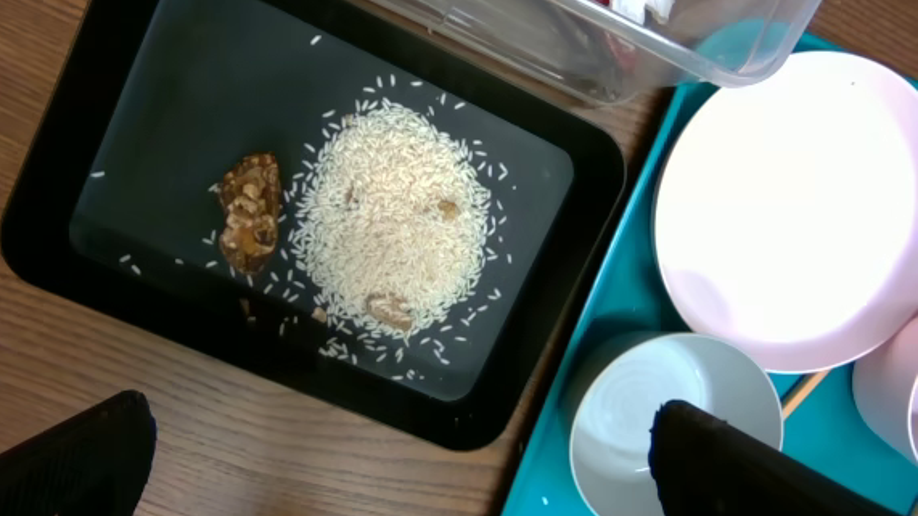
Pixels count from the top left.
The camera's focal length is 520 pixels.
According to the camera on the gripper, do we move up or down to point at the teal tray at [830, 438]?
Options: down | up
Answer:
down
How far from the tips of my gripper is the light small cup at [648, 370]?
Options: 162 mm | 270 mm
Answer:
270 mm
In this picture, the rice at [380, 245] is left of the gripper or right?
Options: right | left
Answer:
left
what's the forward distance to the bowl at [786, 208] from the fingertips along the gripper's pointing direction
Options: 102 mm | 221 mm | 477 mm
Answer:
221 mm
